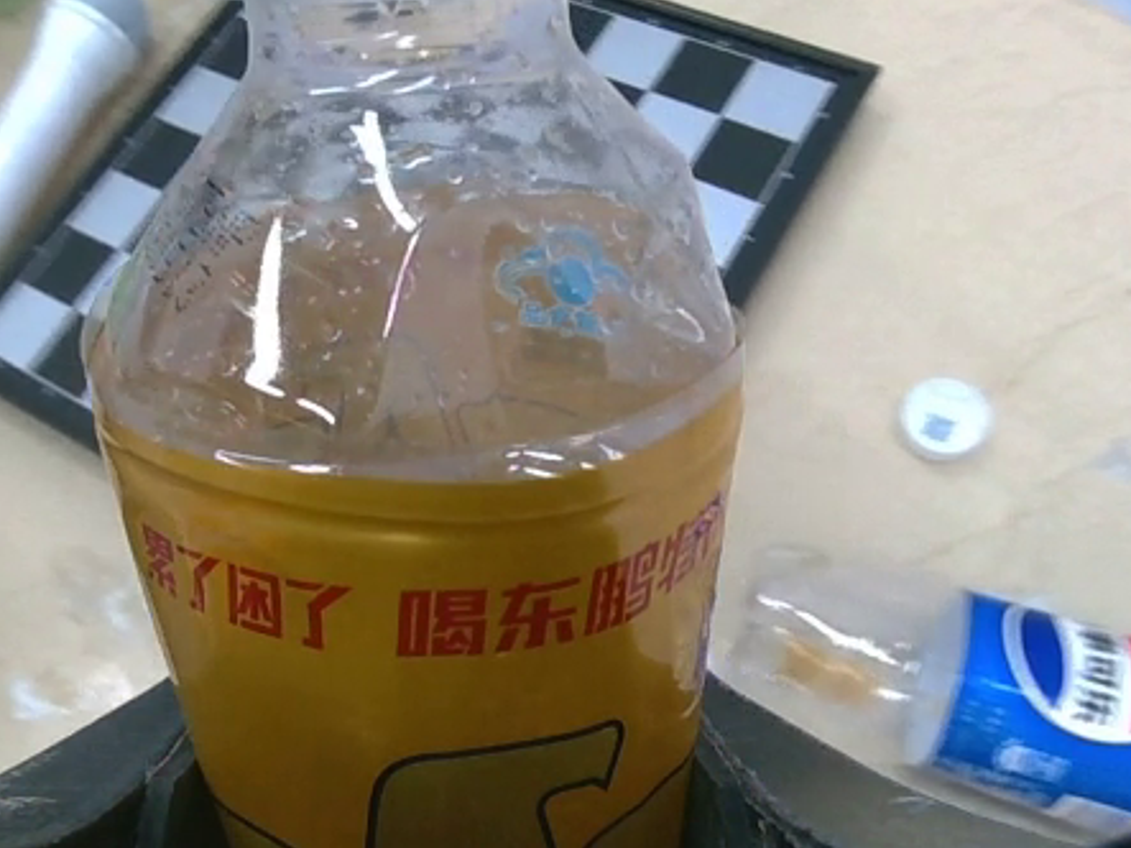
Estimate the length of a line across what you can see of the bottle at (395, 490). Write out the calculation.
True size ≈ 4.7 cm
Edge pixels: (118, 490), (726, 490)
Size in the image = 726 − 118 = 608 px
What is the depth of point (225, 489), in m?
0.069
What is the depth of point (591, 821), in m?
0.082
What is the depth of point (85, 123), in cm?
51.4
